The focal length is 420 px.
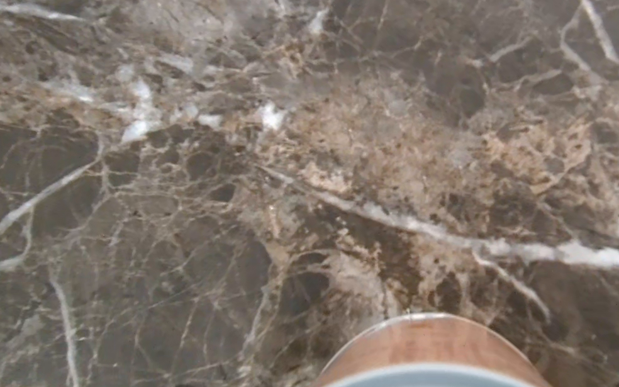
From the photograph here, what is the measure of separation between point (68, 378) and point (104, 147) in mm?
65

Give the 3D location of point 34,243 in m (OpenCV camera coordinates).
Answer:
(-0.082, 0.014, 0.154)

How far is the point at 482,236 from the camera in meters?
0.115

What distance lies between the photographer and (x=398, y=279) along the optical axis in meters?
0.121

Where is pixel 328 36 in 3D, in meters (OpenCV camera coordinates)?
(0.007, -0.048, 0.137)

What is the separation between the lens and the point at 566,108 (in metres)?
0.113

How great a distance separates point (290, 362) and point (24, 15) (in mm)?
144

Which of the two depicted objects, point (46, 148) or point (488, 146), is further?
point (46, 148)

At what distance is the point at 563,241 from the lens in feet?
0.357

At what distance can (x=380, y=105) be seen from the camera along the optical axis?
12.9cm

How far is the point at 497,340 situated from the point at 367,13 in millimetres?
101

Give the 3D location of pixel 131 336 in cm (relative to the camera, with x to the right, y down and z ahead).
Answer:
(-5.0, 3.9, 14.0)

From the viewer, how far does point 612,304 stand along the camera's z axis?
103mm

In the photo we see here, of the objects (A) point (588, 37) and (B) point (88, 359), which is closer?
(A) point (588, 37)

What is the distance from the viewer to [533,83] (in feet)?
0.383

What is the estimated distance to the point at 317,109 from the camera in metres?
0.135

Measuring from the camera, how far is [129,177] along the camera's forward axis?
14.8 centimetres

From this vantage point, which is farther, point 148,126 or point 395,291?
point 148,126

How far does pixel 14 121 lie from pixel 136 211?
0.054 meters

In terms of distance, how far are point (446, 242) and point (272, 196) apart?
5.4 centimetres

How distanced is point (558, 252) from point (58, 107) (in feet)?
0.538
